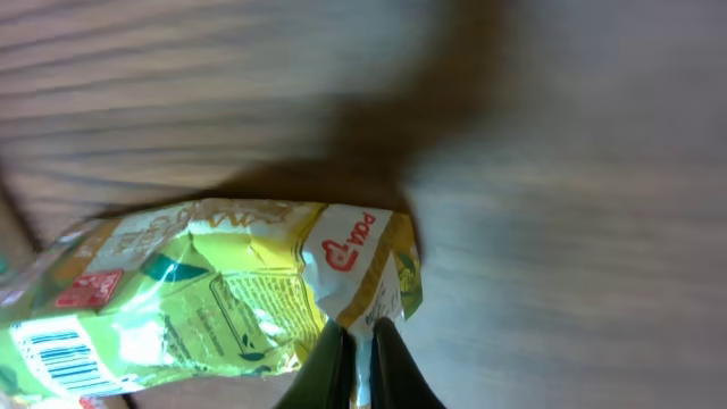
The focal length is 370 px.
<question>To push the green packet @ (193,289) closer to the barcode @ (66,367), which way in the camera image should the gripper shove it, left or right?</question>
<answer>Left.</answer>
<question>Which half of the picture would contain the green packet @ (193,289), left or right, after a flip that keeps the left and right edges where they are?</question>
<answer>Left.</answer>
<question>If you index the photo as a matrix with rows counted from the top, does the barcode @ (66,367) sit in an earlier row than the green packet @ (193,289)?</question>
<answer>No.</answer>
